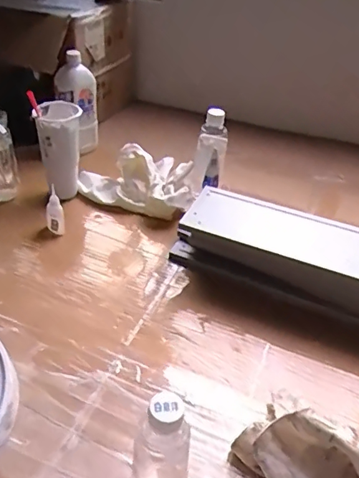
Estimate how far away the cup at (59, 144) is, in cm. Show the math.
Opposite edges: (66, 101), (61, 200)
True size ≈ 19.0 cm
Size in the image = √((66 − 61)² + (200 − 101)²) = 99 px
Focal length ≈ 500 px
Distance from the camera = focal length × true size / size in the image = 500 × 19.0 / 99 = 96.0 cm
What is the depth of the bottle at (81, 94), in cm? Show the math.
Opposite edges: (77, 50), (81, 154)
True size ≈ 22.4 cm
Size in the image = √((81 − 77)² + (154 − 50)²) = 104 px
Distance from the camera = focal length × true size / size in the image = 500 × 22.4 / 104 = 107.7 cm
